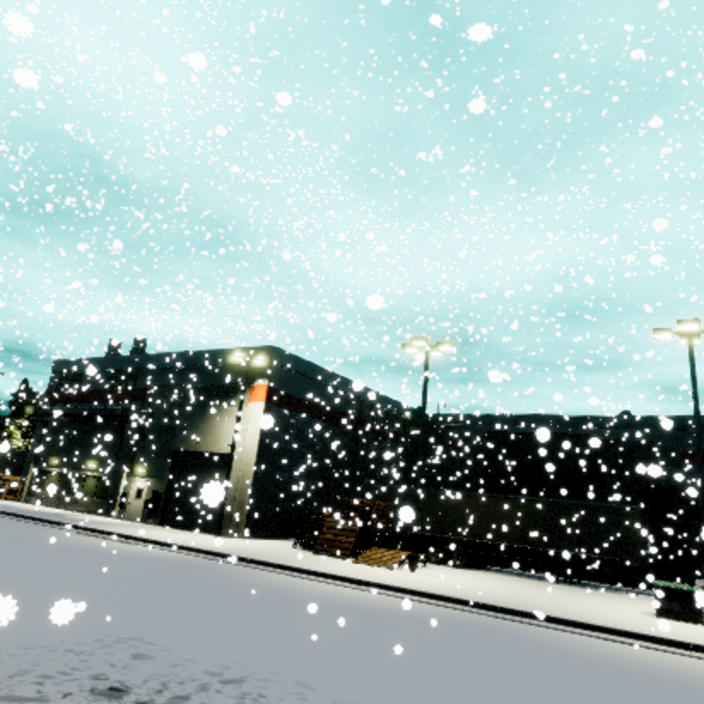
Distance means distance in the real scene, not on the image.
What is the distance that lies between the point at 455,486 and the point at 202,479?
16.2m

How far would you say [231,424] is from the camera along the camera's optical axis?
33524 mm

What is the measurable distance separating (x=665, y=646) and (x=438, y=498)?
1813 centimetres

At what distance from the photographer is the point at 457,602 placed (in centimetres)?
1765

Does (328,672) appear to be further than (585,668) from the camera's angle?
No

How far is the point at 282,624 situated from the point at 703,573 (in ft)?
118

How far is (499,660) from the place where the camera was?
11740mm

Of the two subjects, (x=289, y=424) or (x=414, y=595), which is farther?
(x=289, y=424)

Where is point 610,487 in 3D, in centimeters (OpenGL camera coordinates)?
(1505, -787, -3196)

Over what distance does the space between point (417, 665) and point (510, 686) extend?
1694 millimetres

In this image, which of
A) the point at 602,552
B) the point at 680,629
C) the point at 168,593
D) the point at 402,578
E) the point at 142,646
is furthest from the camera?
the point at 602,552

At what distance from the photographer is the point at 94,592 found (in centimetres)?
1429

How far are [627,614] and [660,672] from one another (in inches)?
260

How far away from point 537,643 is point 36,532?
22465mm

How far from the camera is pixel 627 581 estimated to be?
96.9 ft

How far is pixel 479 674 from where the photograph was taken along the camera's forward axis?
10.6 meters

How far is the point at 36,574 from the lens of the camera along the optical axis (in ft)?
51.6

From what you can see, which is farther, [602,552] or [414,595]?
[602,552]

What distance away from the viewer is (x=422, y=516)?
107 feet

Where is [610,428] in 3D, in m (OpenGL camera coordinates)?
(20.14, -5.90, -42.45)

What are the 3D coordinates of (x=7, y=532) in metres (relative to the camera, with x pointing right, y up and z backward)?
(-14.93, -7.81, -24.73)

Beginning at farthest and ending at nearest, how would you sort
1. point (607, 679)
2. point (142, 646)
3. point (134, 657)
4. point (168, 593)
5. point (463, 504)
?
point (463, 504)
point (168, 593)
point (607, 679)
point (142, 646)
point (134, 657)

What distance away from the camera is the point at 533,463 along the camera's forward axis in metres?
34.3
